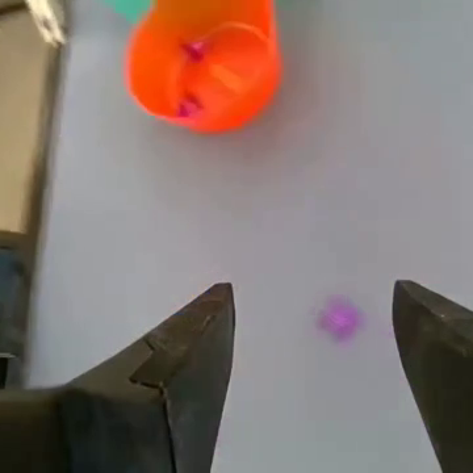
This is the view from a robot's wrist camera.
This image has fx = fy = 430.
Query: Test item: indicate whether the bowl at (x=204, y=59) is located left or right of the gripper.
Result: Left
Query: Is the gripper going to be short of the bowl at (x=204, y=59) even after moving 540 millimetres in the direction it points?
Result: No
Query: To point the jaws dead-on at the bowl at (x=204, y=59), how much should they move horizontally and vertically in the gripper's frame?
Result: Left by 65 millimetres / up by 68 millimetres
